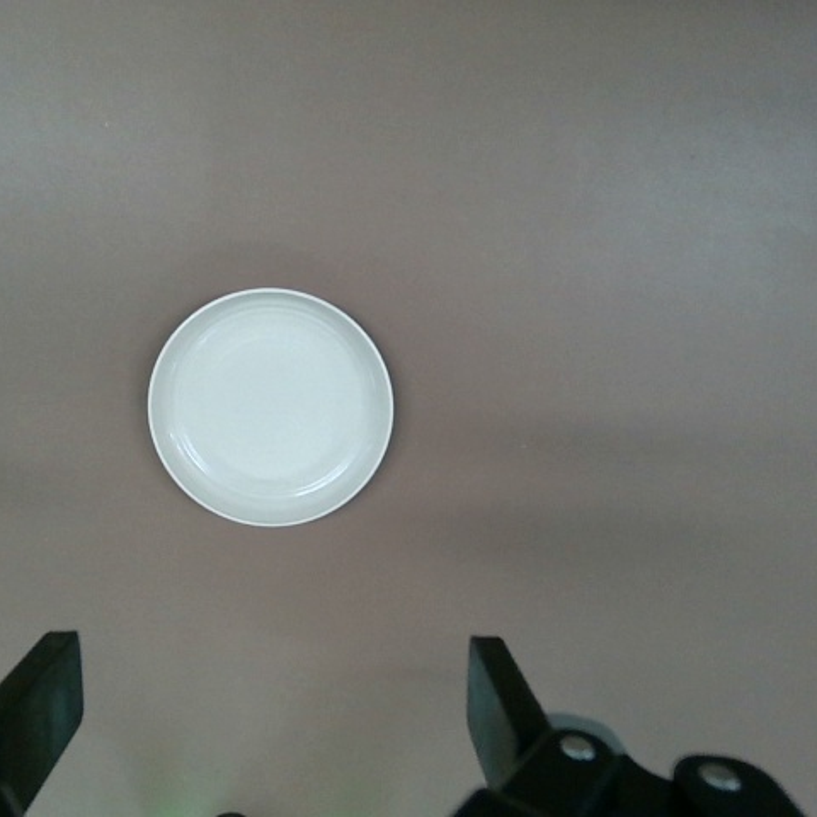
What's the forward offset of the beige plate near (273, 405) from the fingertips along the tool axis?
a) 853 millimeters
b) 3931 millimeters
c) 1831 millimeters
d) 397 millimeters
d) 397 millimeters

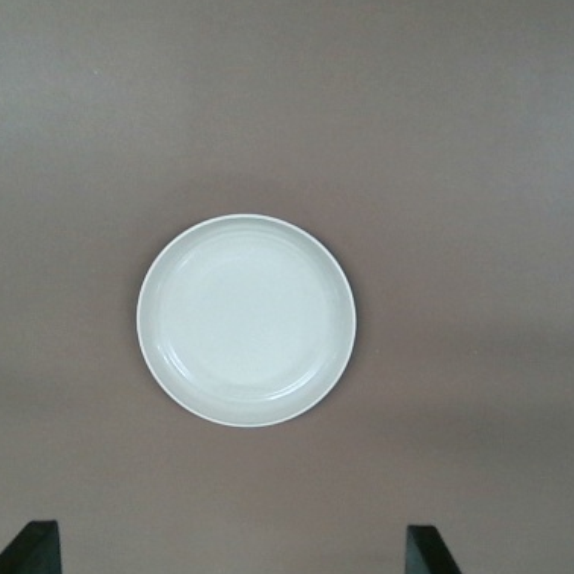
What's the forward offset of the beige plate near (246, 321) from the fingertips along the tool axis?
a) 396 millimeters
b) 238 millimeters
a) 396 millimeters

